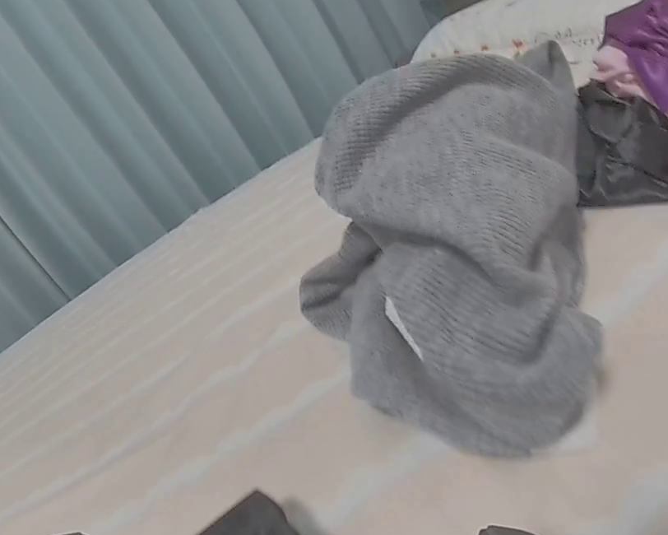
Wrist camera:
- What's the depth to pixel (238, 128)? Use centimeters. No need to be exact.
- It's roughly 129 cm from the lens.
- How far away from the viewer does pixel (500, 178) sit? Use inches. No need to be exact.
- It's roughly 7 in from the lens.
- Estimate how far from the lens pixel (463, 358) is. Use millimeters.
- About 145 mm.
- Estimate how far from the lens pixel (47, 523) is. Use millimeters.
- Its depth is about 236 mm.
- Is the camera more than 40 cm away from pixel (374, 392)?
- no
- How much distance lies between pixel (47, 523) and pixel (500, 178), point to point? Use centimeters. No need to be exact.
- Just about 37 cm.
